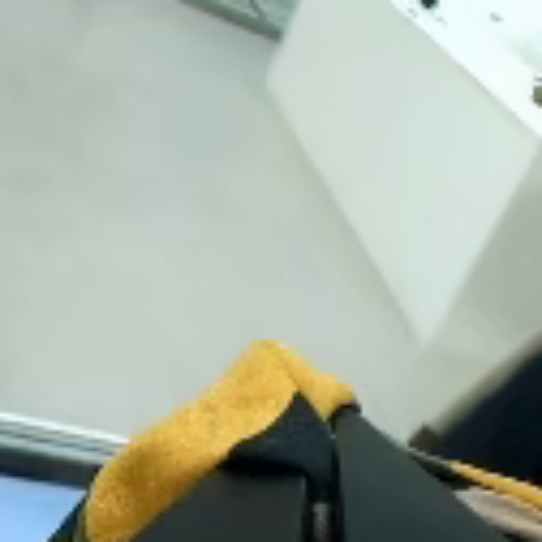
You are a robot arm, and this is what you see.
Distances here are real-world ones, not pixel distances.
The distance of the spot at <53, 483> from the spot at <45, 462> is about 3.0 centimetres.
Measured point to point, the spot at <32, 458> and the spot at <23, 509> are 7.5 centimetres apart.
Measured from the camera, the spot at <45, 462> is 116.7 centimetres away.
